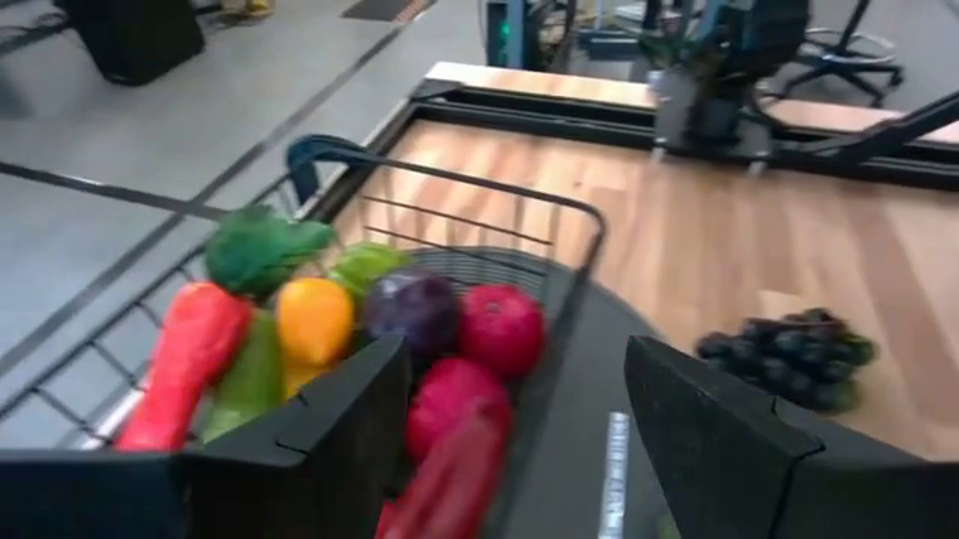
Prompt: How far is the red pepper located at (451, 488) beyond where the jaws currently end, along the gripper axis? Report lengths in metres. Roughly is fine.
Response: ~0.08 metres

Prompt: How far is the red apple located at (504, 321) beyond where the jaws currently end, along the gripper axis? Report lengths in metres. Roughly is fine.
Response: ~0.19 metres

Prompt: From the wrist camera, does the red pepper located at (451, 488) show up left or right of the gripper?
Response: left

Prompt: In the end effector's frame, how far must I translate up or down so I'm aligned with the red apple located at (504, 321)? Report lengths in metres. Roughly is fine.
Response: down 0.08 metres

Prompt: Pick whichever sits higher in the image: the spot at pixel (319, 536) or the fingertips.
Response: the fingertips

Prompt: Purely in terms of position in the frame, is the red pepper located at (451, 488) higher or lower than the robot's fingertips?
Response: lower

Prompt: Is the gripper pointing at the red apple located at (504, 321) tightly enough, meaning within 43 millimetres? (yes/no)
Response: no

